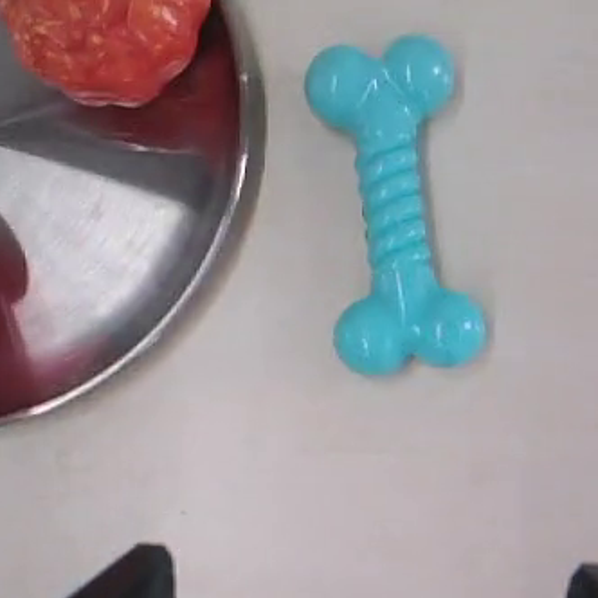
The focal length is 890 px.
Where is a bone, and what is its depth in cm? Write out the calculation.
Pixel: (375, 99)
Edge pixels: (377, 57), (412, 356)
Size in the image = √((412 - 377)² + (356 - 57)²) = 301 px
True size ≈ 12.4 cm
Distance = focal length × true size / size in the image = 890 × 12.4 / 301 = 36.7 cm
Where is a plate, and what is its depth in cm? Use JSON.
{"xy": [94, 217], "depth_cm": 39.0}
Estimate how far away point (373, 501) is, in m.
0.371
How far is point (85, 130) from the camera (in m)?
0.393
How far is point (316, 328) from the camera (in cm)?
38.1
